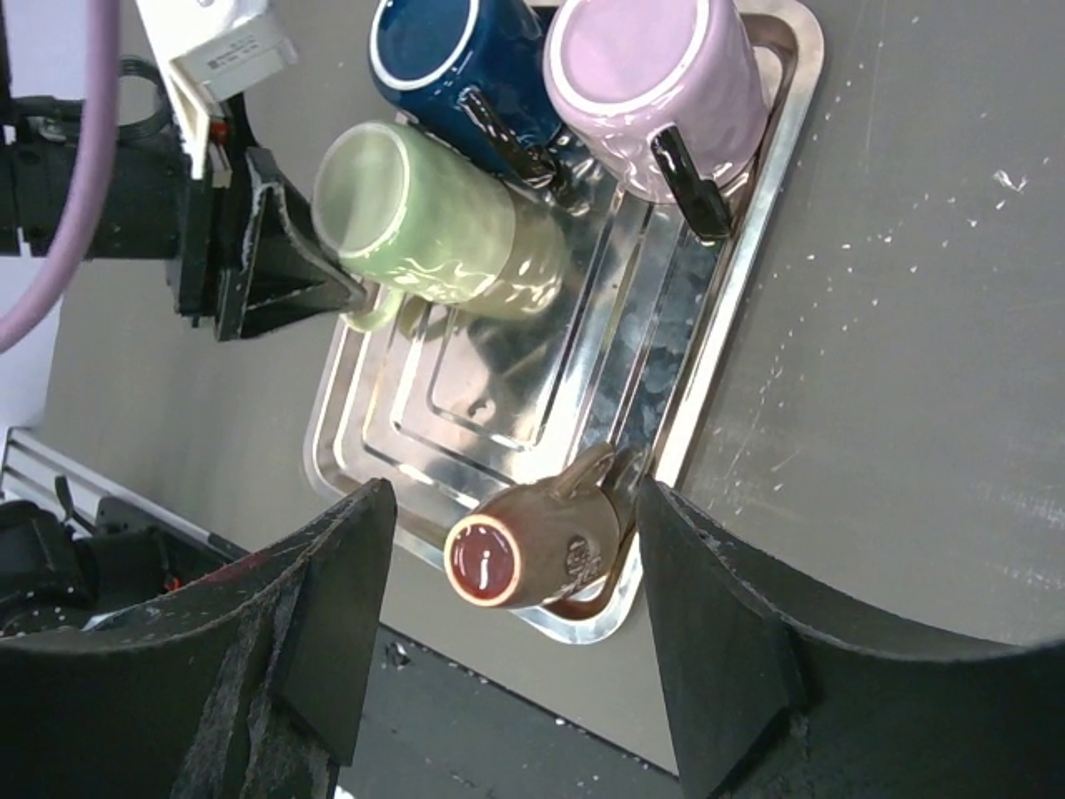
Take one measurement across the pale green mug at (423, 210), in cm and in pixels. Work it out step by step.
True size ≈ 10.9 cm
Edge pixels: (322, 239), (507, 188)
Apparent size = √((507 − 322)² + (239 − 188)²) = 192 px
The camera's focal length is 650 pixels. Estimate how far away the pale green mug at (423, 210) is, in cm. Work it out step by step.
Distance = focal length × true size ÷ apparent size = 650 × 10.9 ÷ 192 = 36.9 cm
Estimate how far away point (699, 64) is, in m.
0.26
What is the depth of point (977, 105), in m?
0.28
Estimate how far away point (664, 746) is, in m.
0.34
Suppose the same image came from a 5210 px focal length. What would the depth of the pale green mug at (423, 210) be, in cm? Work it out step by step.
Distance = focal length × true size ÷ apparent size = 5210 × 10.9 ÷ 192 = 295.8 cm
